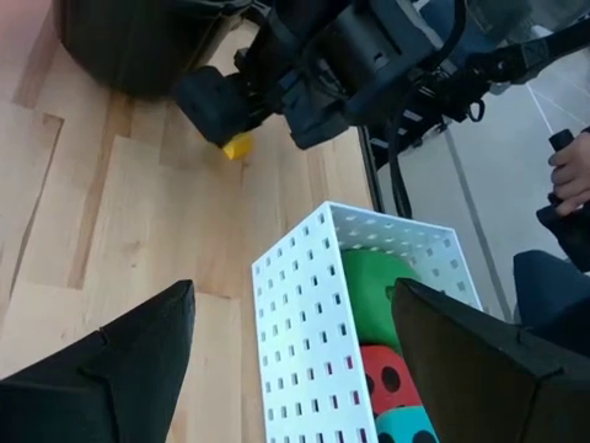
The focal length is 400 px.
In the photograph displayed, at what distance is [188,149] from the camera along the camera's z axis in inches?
15.76

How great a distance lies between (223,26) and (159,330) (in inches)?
13.03

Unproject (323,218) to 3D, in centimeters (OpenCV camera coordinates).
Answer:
(2.1, -0.2, 31.0)

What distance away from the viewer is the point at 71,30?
339mm

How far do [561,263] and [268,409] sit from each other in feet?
4.54

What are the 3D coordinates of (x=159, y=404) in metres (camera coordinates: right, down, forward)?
(-0.027, 0.037, 0.077)

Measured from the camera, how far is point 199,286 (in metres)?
0.34

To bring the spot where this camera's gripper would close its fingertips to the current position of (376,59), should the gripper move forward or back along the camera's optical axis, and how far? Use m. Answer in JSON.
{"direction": "forward", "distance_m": 0.149}

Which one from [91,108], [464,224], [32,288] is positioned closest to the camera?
[32,288]

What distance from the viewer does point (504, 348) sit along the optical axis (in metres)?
0.07

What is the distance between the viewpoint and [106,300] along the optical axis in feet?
0.95

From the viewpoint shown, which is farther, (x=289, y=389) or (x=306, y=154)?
(x=306, y=154)

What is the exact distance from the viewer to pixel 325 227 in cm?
30.0

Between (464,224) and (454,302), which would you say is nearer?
(454,302)

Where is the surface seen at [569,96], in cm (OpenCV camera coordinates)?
(306.8, -139.9, 471.5)

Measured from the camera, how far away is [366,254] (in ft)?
1.14

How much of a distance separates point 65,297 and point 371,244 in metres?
0.25

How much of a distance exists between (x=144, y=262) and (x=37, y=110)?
165 millimetres

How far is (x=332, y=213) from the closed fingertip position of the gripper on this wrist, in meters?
0.20

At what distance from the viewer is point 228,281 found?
35.6cm

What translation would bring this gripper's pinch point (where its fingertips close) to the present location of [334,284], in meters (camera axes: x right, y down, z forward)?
(0.026, 0.024, 0.168)

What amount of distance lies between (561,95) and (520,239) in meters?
2.79

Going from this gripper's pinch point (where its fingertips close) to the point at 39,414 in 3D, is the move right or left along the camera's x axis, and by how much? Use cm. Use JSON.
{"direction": "left", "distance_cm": 2.8}

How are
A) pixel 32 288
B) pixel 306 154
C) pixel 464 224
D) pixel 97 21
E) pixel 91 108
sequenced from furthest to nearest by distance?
pixel 464 224 → pixel 306 154 → pixel 91 108 → pixel 97 21 → pixel 32 288

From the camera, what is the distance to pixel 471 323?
0.265 feet

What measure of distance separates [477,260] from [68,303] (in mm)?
2357
